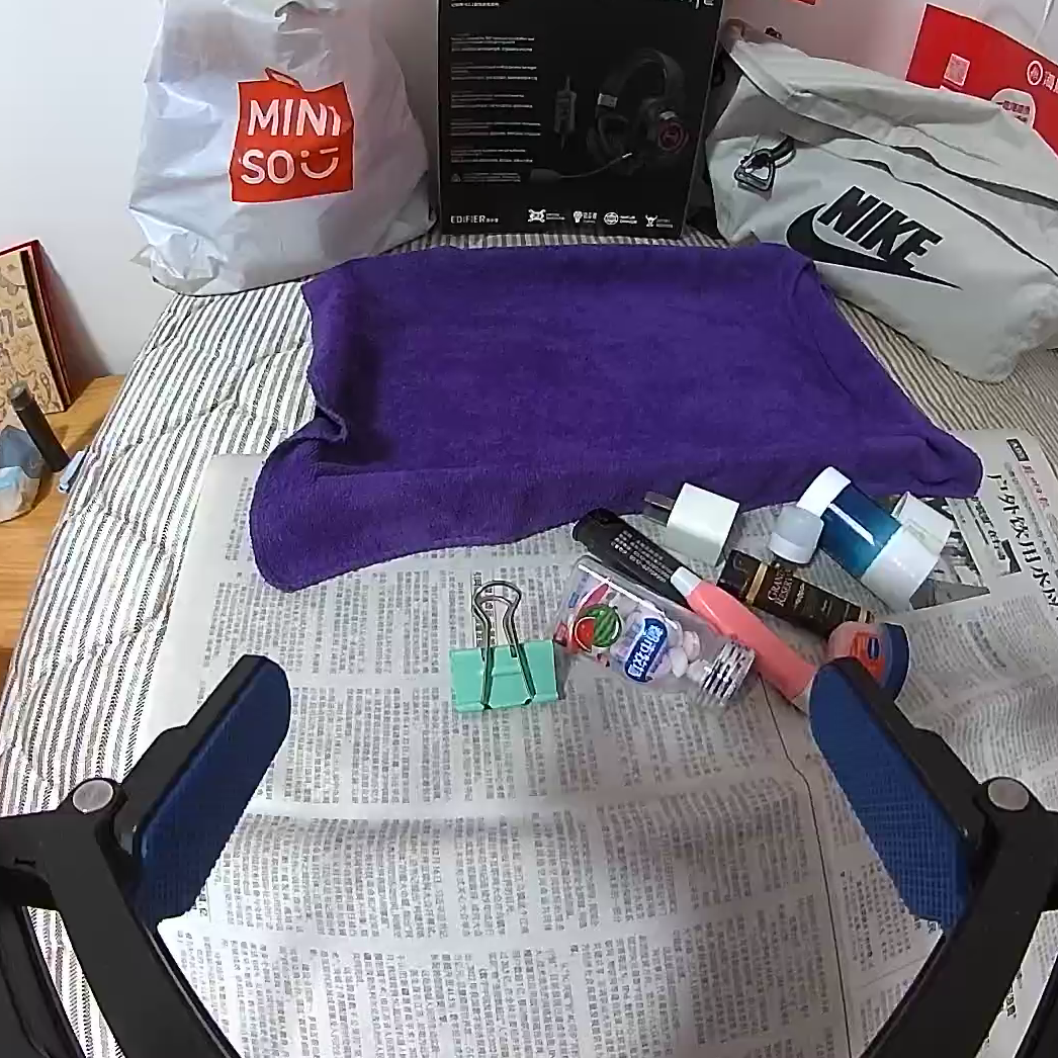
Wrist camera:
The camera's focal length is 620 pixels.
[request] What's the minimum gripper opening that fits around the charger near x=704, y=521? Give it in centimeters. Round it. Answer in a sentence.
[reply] The width across the charger near x=704, y=521 works out to 4 cm.
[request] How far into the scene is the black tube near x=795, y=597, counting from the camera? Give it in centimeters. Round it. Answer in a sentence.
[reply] The estimated depth of the black tube near x=795, y=597 from the camera is 27 cm.
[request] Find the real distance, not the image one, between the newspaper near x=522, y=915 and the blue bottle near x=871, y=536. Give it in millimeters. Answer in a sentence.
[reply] The Euclidean distance from the newspaper near x=522, y=915 to the blue bottle near x=871, y=536 measures 224 mm.
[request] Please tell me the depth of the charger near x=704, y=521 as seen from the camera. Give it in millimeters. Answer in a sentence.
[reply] Along the camera's viewing axis, the charger near x=704, y=521 is 278 mm out.
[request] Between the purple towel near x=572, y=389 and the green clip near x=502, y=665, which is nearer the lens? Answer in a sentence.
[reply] Between the green clip near x=502, y=665 and the purple towel near x=572, y=389, the one that comes first in depth is the green clip.
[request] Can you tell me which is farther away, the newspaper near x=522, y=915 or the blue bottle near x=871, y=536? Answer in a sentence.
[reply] Of the pair the newspaper near x=522, y=915 and the blue bottle near x=871, y=536, the one farther out is the blue bottle.
